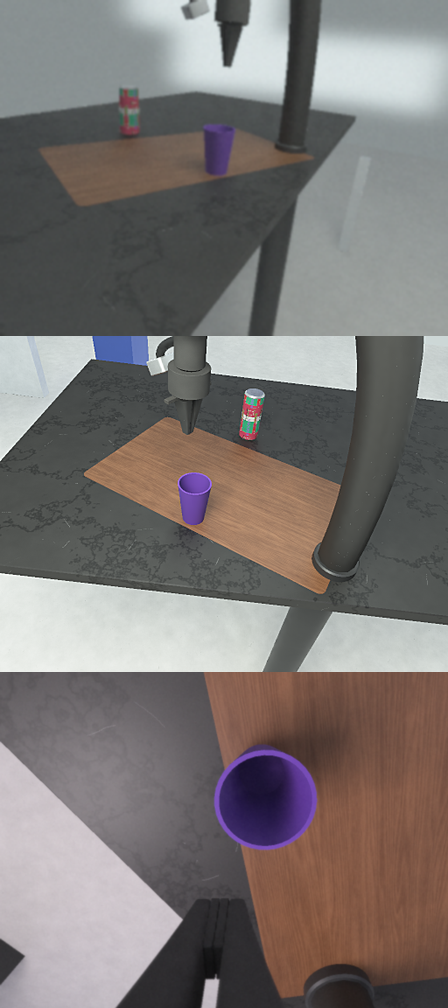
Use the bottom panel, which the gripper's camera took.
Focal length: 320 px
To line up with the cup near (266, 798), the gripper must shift right.
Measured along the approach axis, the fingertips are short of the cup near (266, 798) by 0.204 m.
